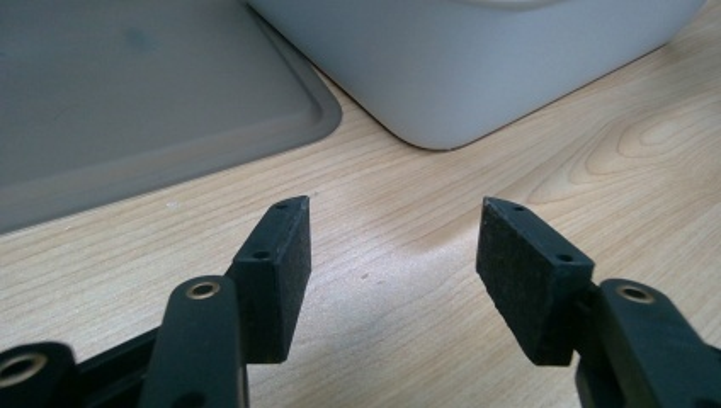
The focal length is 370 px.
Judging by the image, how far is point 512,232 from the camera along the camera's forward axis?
8.4cm

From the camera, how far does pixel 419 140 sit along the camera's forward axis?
0.606 ft

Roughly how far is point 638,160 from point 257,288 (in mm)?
221

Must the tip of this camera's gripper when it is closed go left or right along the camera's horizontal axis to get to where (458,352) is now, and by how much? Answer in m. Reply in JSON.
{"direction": "right", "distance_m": 0.024}

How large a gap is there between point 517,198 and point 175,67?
0.20 m

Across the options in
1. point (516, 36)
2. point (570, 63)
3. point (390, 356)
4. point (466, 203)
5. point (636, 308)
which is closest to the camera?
point (636, 308)

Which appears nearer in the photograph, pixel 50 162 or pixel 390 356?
pixel 390 356

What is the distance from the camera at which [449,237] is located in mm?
157

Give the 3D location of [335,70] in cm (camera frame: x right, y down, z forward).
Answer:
(-1.3, -7.3, 20.0)

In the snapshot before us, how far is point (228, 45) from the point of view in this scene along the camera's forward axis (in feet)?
0.76

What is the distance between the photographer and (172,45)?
0.23m

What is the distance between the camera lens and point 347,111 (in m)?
0.20

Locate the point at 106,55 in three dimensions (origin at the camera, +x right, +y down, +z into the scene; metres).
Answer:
(-0.147, -0.087, 0.212)

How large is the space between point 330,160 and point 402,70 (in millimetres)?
53

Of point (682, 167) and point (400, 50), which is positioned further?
point (682, 167)

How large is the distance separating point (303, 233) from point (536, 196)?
0.13 meters

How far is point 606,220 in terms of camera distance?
0.563 ft

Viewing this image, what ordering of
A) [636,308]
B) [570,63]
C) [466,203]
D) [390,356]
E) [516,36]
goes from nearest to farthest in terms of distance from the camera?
[636,308] < [390,356] < [516,36] < [466,203] < [570,63]

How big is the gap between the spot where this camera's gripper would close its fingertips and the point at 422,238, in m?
0.05

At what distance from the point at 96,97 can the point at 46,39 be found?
6.8cm

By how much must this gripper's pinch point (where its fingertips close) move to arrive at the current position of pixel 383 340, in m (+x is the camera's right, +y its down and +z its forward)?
(-0.002, 0.039, 0.013)

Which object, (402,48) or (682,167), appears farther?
(682,167)

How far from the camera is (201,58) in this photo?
220mm

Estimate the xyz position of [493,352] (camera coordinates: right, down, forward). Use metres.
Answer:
(0.046, 0.051, 0.127)

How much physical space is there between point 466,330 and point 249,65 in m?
0.19

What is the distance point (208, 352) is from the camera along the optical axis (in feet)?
0.18

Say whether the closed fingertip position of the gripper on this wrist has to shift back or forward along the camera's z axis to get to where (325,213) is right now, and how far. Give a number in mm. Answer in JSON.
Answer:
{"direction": "forward", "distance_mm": 46}
